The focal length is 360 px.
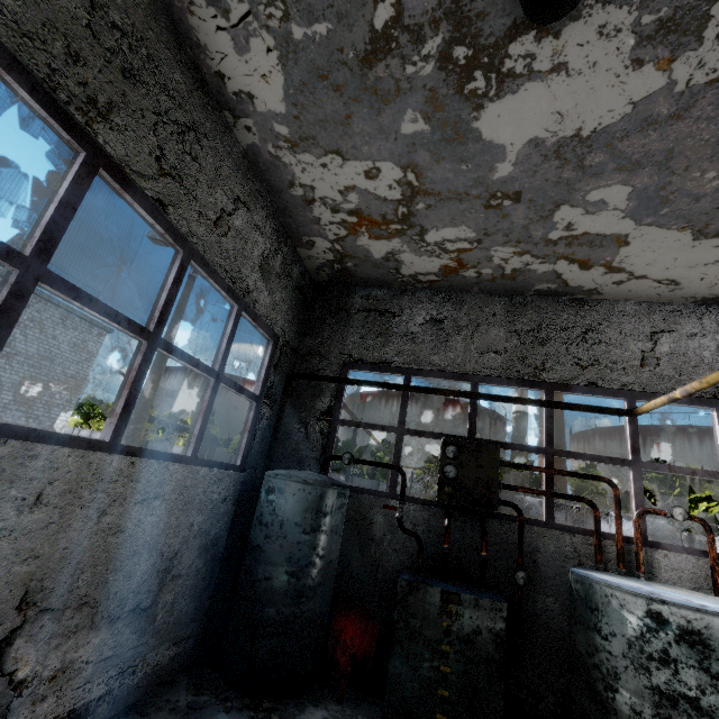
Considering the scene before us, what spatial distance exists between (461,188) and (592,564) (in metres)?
6.00

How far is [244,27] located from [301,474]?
5523 mm

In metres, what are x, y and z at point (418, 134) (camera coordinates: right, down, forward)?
(0.73, -2.80, 4.46)

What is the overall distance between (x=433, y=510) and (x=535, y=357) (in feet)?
11.2

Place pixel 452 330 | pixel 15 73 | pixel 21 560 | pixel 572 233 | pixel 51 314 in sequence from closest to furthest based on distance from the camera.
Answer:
pixel 15 73 → pixel 21 560 → pixel 572 233 → pixel 452 330 → pixel 51 314

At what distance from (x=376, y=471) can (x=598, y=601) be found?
39.2 metres

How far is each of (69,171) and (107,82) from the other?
879 millimetres

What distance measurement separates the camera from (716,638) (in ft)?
11.7

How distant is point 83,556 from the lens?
334cm

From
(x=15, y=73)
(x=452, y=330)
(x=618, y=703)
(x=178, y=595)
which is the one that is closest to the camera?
(x=15, y=73)

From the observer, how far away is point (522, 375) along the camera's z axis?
674 centimetres

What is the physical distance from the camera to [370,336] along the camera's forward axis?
25.0 ft

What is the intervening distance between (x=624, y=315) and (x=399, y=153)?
5.27 m

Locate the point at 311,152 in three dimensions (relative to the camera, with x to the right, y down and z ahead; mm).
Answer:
(-661, -2869, 4977)

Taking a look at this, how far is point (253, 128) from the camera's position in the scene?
4.79 meters

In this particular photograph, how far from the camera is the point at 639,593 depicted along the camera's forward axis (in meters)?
3.95

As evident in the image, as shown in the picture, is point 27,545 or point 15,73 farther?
point 27,545

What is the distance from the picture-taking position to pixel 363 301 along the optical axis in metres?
7.95

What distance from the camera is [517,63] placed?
359cm

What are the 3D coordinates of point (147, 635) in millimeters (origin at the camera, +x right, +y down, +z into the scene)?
(-2490, 3243, 4227)

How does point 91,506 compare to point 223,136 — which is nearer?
point 91,506

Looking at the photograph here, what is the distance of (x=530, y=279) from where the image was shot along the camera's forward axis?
22.3 feet

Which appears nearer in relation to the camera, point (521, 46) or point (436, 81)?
point (521, 46)
